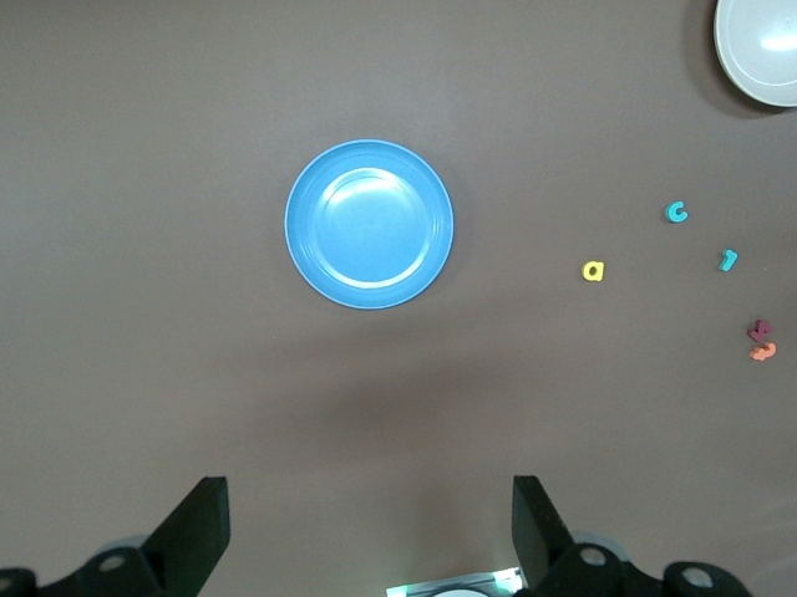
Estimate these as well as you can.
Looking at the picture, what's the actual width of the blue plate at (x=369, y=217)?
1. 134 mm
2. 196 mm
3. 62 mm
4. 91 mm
2

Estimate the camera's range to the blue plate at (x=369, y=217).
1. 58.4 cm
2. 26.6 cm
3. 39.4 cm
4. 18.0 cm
1

